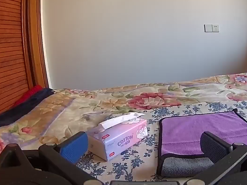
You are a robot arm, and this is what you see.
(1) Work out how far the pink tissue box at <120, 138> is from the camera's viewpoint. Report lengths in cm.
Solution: That's 40.4 centimeters.
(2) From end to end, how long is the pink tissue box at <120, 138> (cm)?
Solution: Probably 16.9 centimeters.
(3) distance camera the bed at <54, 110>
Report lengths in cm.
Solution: Roughly 71.5 centimeters.
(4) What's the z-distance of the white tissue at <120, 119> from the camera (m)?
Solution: The white tissue at <120, 119> sits about 0.414 meters away.
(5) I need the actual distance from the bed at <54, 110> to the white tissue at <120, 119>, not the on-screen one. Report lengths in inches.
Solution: 18.3 inches
